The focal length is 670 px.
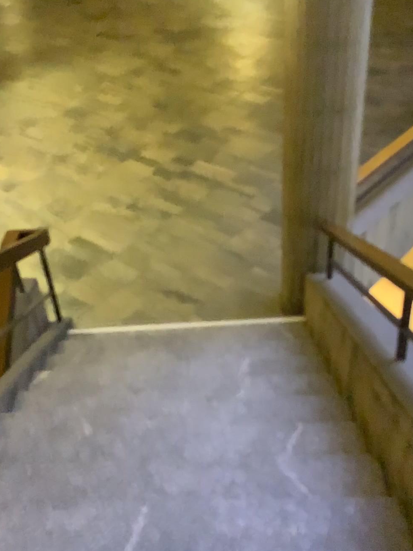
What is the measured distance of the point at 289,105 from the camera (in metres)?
4.48

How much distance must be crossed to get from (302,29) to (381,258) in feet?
5.86

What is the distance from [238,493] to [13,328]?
2.57 metres

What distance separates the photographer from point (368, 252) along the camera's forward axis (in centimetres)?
318

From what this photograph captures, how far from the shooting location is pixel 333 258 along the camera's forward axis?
4552mm

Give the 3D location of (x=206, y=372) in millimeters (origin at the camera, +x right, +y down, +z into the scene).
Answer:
(2, 613, 4213)

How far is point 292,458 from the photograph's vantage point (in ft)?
9.76

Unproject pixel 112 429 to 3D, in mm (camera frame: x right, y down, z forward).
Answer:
(-489, 796, 3421)

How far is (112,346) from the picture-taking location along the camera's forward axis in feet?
16.0

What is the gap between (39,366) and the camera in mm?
4424

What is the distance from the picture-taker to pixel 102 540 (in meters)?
2.44

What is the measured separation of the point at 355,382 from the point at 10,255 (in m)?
2.02

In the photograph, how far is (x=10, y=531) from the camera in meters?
2.52

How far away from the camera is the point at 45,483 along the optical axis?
2.89 meters

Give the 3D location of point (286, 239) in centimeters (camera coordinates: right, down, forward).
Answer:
(58, -26, 492)
